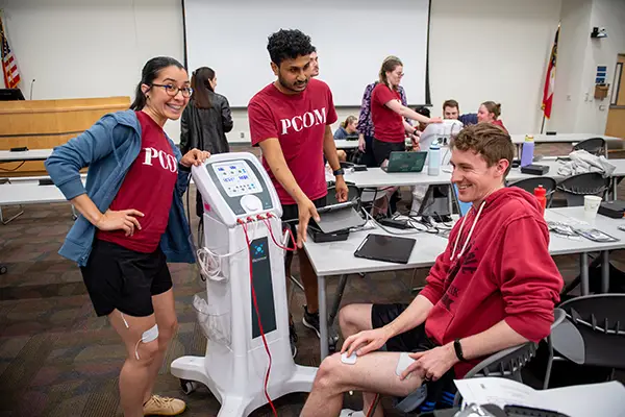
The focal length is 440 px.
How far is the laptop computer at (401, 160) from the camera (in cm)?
354.7
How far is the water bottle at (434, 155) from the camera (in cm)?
346.5
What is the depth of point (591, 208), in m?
2.316
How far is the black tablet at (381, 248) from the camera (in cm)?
195.7
